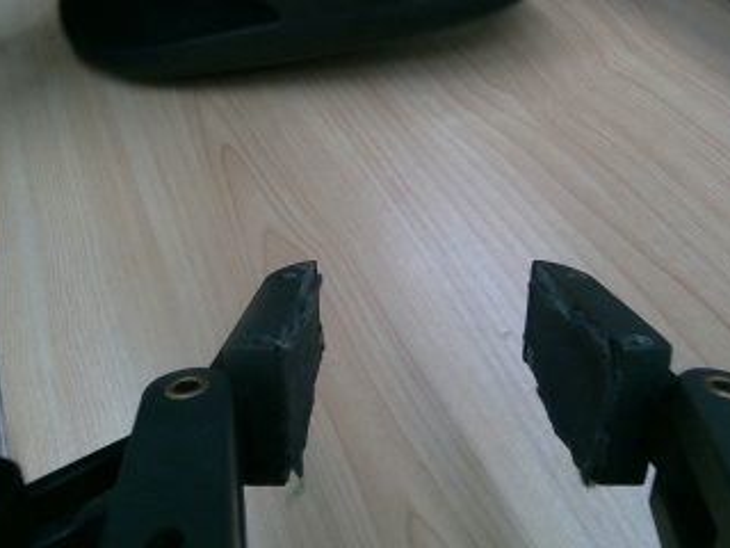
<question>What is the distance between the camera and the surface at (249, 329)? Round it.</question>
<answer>About 8 cm</answer>
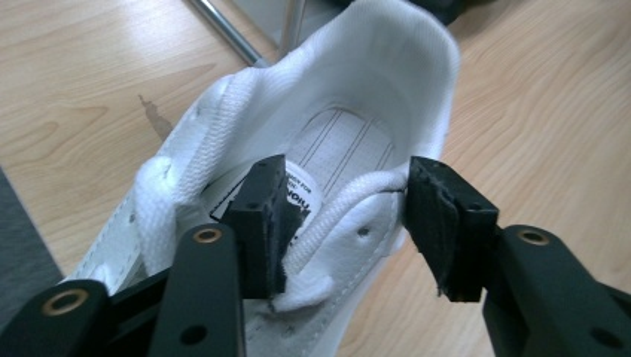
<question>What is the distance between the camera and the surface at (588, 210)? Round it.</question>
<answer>About 24 cm</answer>
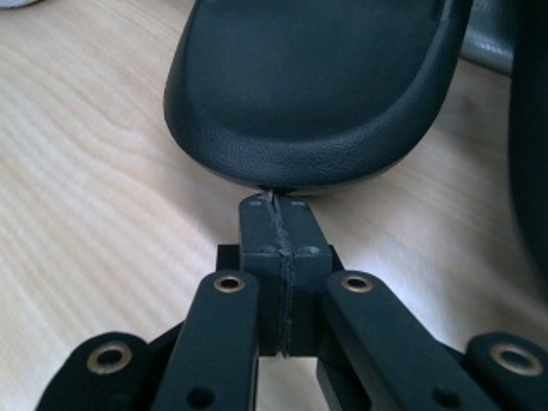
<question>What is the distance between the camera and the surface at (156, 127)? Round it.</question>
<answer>About 16 cm</answer>
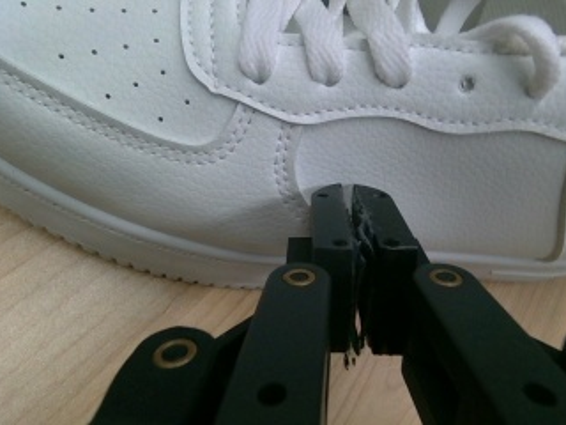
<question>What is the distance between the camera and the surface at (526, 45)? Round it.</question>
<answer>About 9 cm</answer>
